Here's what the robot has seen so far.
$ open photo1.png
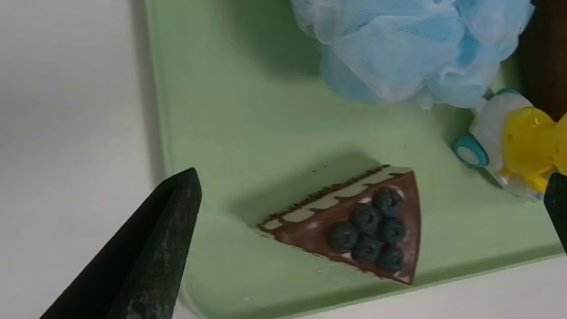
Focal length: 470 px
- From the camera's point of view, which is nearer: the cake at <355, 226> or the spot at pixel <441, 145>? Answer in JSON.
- {"result": "cake at <355, 226>"}
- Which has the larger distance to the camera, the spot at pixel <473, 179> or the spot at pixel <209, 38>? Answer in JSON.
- {"result": "spot at pixel <473, 179>"}
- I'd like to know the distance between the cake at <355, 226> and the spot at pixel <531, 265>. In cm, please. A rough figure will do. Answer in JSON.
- {"result_cm": 19}
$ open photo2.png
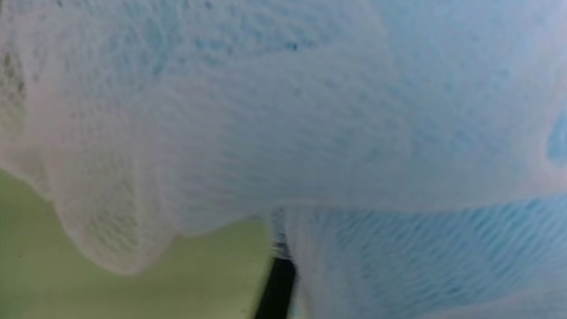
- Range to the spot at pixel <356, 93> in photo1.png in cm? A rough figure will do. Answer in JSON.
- {"result_cm": 24}
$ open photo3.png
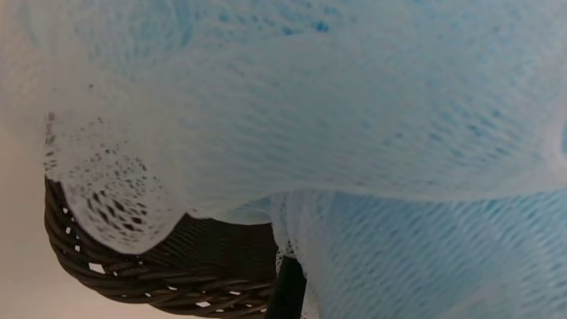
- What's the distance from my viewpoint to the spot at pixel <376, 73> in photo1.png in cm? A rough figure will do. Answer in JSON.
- {"result_cm": 22}
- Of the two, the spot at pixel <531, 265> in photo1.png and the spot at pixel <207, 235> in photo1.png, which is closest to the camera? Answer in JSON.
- {"result": "spot at pixel <207, 235> in photo1.png"}
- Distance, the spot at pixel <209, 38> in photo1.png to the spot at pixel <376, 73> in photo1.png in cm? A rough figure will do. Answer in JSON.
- {"result_cm": 11}
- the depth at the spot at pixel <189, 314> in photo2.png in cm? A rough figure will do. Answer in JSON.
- {"result_cm": 16}
